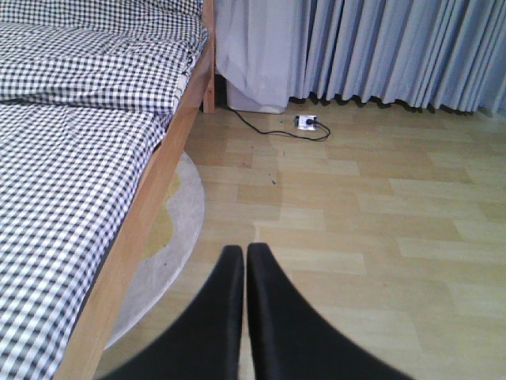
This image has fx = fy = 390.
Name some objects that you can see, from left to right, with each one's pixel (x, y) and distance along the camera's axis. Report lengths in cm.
wooden bed frame: [84, 350], 70.3 cm
checkered bed sheet: [88, 90], 109.9 cm
black power cable: [281, 133], 207.3 cm
white power strip: [300, 121], 215.0 cm
light gray curtain: [419, 53], 218.1 cm

